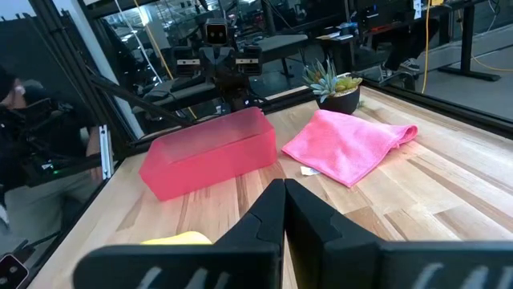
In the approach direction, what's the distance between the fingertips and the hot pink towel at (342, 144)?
About 32.9 cm, forward only.
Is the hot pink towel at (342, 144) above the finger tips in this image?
Yes.
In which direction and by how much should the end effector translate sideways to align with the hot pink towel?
Approximately 13.1 cm right.
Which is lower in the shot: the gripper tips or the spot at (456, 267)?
In the shot, the spot at (456, 267) appears lower than the gripper tips.
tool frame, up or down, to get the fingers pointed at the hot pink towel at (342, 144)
It's down in the gripper's frame.
